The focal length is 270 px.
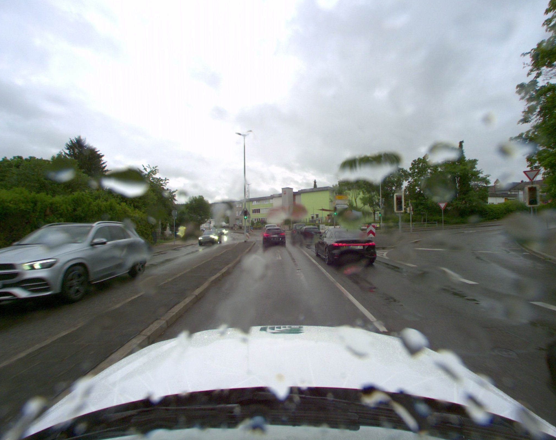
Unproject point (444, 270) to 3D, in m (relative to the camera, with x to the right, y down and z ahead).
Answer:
(5.35, 1.59, 8.50)

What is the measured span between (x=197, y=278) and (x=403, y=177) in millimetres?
50977

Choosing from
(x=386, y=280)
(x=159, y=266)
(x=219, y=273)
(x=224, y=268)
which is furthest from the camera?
(x=159, y=266)

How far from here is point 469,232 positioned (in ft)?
92.9

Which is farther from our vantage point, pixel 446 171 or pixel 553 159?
pixel 446 171

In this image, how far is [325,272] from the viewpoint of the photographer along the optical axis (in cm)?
836

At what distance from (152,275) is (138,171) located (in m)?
38.3

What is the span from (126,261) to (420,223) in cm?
5545

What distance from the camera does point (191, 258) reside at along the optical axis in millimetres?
13238

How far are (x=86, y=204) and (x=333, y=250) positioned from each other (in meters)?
13.8

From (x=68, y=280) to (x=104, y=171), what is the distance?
6464 cm

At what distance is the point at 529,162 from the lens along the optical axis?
70.6 ft

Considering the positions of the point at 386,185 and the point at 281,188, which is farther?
the point at 281,188

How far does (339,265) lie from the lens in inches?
385

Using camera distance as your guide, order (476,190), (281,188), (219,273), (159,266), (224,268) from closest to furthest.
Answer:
1. (219,273)
2. (224,268)
3. (159,266)
4. (476,190)
5. (281,188)

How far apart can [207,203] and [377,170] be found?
35324 millimetres

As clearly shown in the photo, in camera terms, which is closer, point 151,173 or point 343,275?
point 343,275

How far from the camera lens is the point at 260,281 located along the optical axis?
7.26 metres

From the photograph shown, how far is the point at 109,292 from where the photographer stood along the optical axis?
20.1 feet

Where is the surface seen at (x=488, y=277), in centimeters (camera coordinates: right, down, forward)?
(576, 157, 726)

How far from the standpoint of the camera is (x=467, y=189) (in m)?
54.2

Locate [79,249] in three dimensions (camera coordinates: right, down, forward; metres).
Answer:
(-4.46, 0.66, 5.96)

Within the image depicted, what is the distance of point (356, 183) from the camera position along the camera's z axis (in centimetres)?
5245
